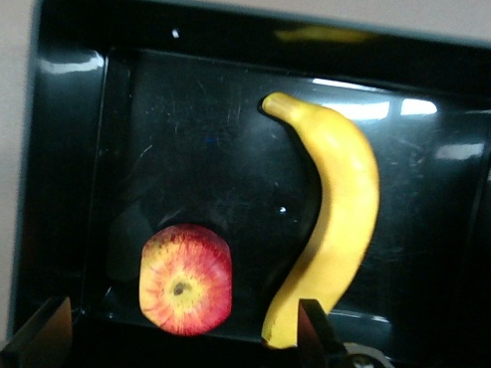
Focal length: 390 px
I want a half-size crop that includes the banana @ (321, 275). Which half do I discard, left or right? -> left
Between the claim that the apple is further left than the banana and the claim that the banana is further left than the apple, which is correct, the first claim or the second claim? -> the first claim
